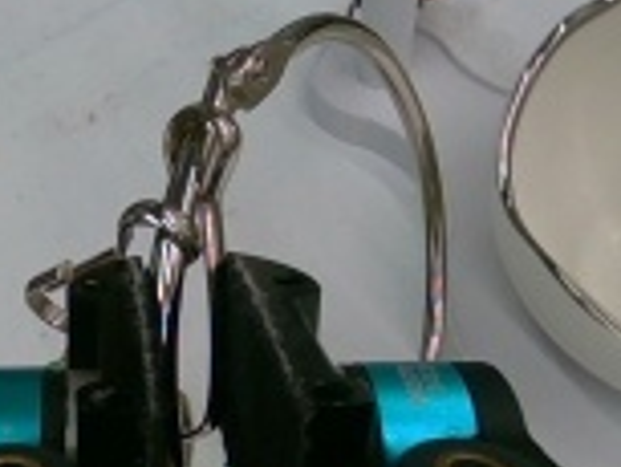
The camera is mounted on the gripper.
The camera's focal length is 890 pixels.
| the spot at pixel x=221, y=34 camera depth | 41.7 cm. |
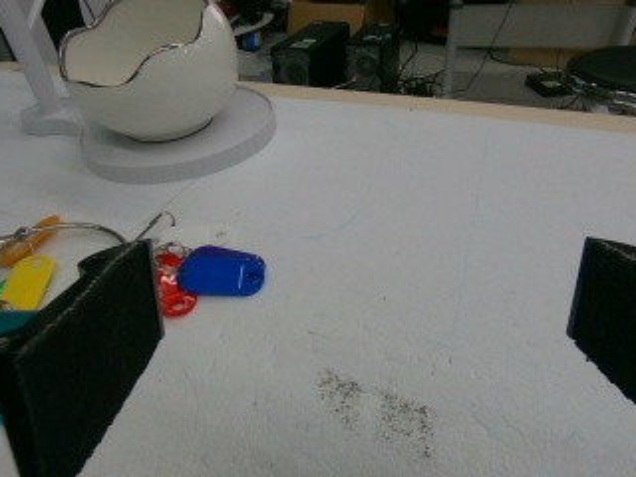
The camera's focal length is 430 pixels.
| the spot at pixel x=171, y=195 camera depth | 31.0 cm. |
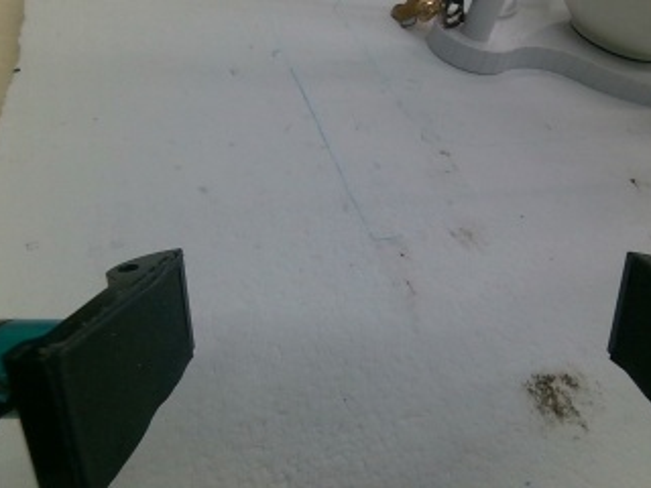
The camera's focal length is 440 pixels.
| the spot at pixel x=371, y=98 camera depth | 25.1 cm. |
